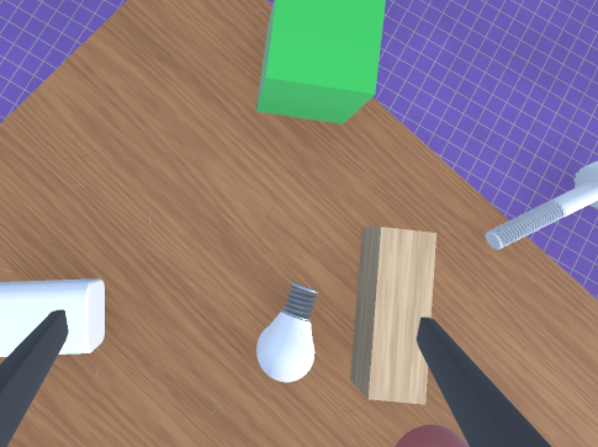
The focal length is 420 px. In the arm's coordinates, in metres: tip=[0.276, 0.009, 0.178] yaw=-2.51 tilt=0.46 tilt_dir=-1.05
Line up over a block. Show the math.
Block: pixel (392, 313)
Where the gripper would land: (229, 274)
Error right in the picture: about 0.071 m
Error up in the picture: about -0.013 m
Picture right, in the arm's axes = (cos(yaw), sin(yaw)) = (cos(-2.51), sin(-2.51)) = (-0.807, -0.590)
Picture up, in the arm's axes = (-sin(yaw), cos(yaw)) = (0.590, -0.807)
Move = error right * picture right + error up * picture up = 0.071 * (-0.807, -0.590) + (-0.013) * (0.590, -0.807) = (-0.065, -0.031) m
Goal = tip + move = (0.276, 0.009) + (-0.065, -0.031) = (0.211, -0.022) m
Distance to move = sqrt((-0.065)^2 + (-0.031)^2) = 0.072 m
Already lined up (within 0.02 m)? 0.072 >= 0.02, so no
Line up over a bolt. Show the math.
Bolt: pixel (594, 187)
Where the gripper would land: (229, 274)
Error right in the picture: about 0.174 m
Error up in the picture: about 0.045 m
Picture right, in the arm's axes = (cos(yaw), sin(yaw)) = (cos(-2.51), sin(-2.51)) = (-0.807, -0.590)
Picture up, in the arm's axes = (-sin(yaw), cos(yaw)) = (0.590, -0.807)
Move = error right * picture right + error up * picture up = 0.174 * (-0.807, -0.590) + 0.045 * (0.590, -0.807) = (-0.114, -0.139) m
Goal = tip + move = (0.276, 0.009) + (-0.114, -0.139) = (0.162, -0.130) m
Distance to move = sqrt((-0.114)^2 + (-0.139)^2) = 0.180 m
Already lined up (within 0.02 m)? 0.180 >= 0.02, so no
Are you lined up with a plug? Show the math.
Plug: pixel (26, 309)
Where the gripper would land: (229, 274)
Error right in the picture: about -0.084 m
Error up in the picture: about -0.014 m
Picture right, in the arm's axes = (cos(yaw), sin(yaw)) = (cos(-2.51), sin(-2.51)) = (-0.807, -0.590)
Picture up, in the arm's axes = (-sin(yaw), cos(yaw)) = (0.590, -0.807)
Move = error right * picture right + error up * picture up = -0.084 * (-0.807, -0.590) + (-0.014) * (0.590, -0.807) = (0.060, 0.061) m
Goal = tip + move = (0.276, 0.009) + (0.060, 0.061) = (0.336, 0.070) m
Distance to move = sqrt(0.060^2 + 0.061^2) = 0.086 m
Lined up (within 0.02 m)? 0.086 >= 0.02, so no
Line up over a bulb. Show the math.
Bulb: pixel (289, 338)
Where the gripper would land: (229, 274)
Error right in the picture: about 0.027 m
Error up in the picture: about -0.024 m
Picture right, in the arm's axes = (cos(yaw), sin(yaw)) = (cos(-2.51), sin(-2.51)) = (-0.807, -0.590)
Picture up, in the arm's axes = (-sin(yaw), cos(yaw)) = (0.590, -0.807)
Move = error right * picture right + error up * picture up = 0.027 * (-0.807, -0.590) + (-0.024) * (0.590, -0.807) = (-0.036, 0.003) m
Goal = tip + move = (0.276, 0.009) + (-0.036, 0.003) = (0.240, 0.012) m
Distance to move = sqrt((-0.036)^2 + 0.003^2) = 0.036 m
Already lined up (within 0.02 m)? 0.036 >= 0.02, so no
